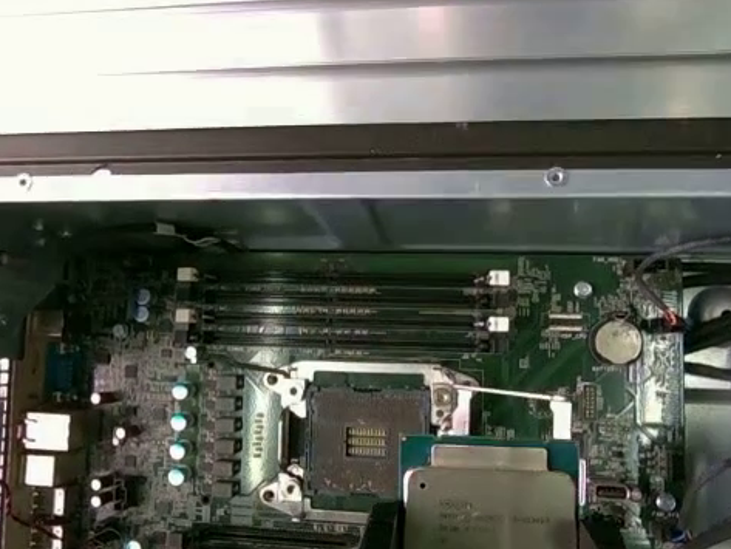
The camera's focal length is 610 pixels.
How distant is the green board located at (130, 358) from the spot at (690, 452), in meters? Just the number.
0.264
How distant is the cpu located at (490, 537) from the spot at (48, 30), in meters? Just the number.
0.346
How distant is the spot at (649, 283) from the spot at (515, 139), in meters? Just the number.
0.161
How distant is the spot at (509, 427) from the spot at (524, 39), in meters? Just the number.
0.187
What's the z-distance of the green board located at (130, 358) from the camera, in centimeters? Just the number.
29.8
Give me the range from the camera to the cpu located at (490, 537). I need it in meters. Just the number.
0.141
